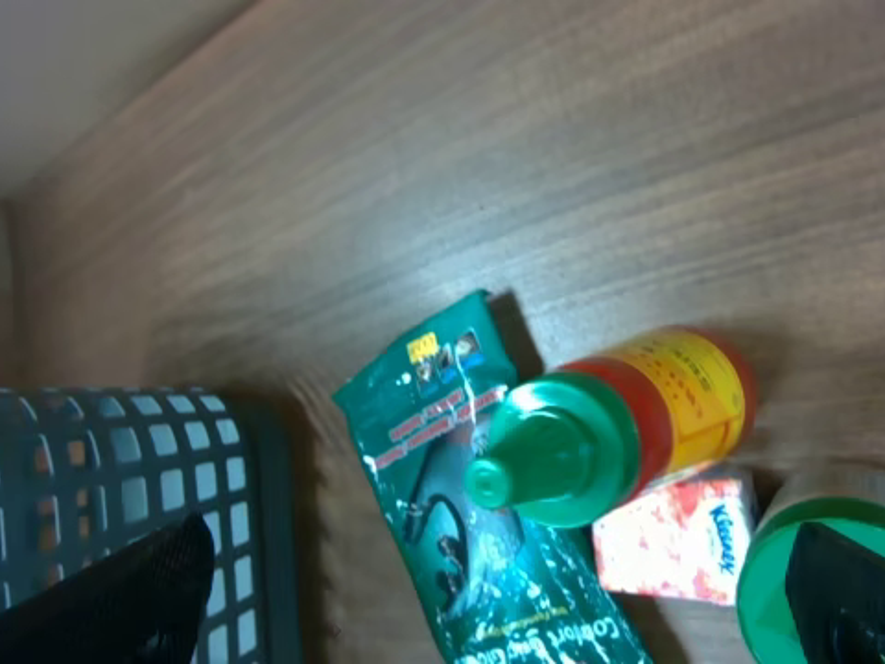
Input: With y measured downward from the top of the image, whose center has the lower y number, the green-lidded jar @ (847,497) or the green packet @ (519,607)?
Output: the green-lidded jar
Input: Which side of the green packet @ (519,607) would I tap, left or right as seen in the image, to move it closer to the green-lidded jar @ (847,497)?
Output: left
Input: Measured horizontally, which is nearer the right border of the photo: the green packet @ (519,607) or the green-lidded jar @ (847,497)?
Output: the green-lidded jar
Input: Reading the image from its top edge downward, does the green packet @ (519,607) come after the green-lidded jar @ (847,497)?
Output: yes
